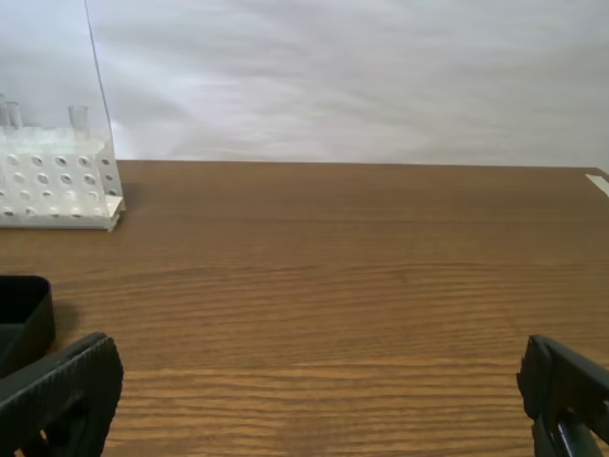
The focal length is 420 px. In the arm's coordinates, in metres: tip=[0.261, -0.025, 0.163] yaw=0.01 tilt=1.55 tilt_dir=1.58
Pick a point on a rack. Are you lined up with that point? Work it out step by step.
Rack: at (19, 184)
Spot straight below the gripper: below the image
Error right in the image ~ -0.303 m
Error up in the image ~ 0.308 m
Image right, in the arm's axes = (cos(yaw), sin(yaw)) = (cos(0.01), sin(0.01)) = (1.000, 0.010)
Image up, in the arm's axes = (-sin(yaw), cos(yaw)) = (-0.010, 1.000)
Move = error right * image right + error up * image up = -0.303 * (1.000, 0.010) + 0.308 * (-0.010, 1.000) = (-0.306, 0.305) m
Target = tip + move = (0.261, -0.025) + (-0.306, 0.305) = (-0.045, 0.280) m
Distance to move = sqrt((-0.306)**2 + 0.305**2) = 0.432 m
Lined up (within 0.02 m)? 0.432 >= 0.02, so no
